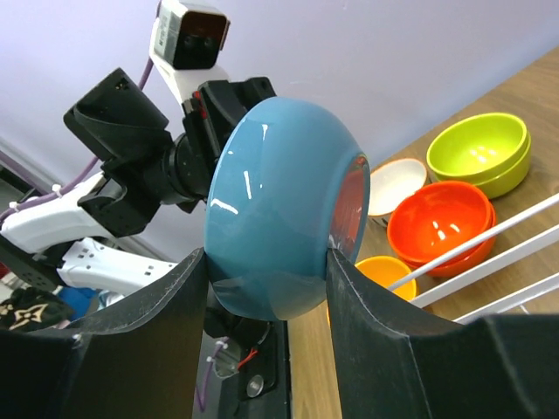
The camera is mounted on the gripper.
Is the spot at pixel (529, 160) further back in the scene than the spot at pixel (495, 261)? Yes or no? Yes
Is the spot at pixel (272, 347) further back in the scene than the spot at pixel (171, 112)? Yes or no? No
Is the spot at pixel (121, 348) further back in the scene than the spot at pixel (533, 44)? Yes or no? No
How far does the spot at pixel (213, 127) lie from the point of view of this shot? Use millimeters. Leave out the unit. 233
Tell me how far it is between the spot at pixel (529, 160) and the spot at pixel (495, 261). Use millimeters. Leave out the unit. 207
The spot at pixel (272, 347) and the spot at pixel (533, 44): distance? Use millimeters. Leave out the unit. 663
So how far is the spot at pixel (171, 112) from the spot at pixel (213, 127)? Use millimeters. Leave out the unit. 446
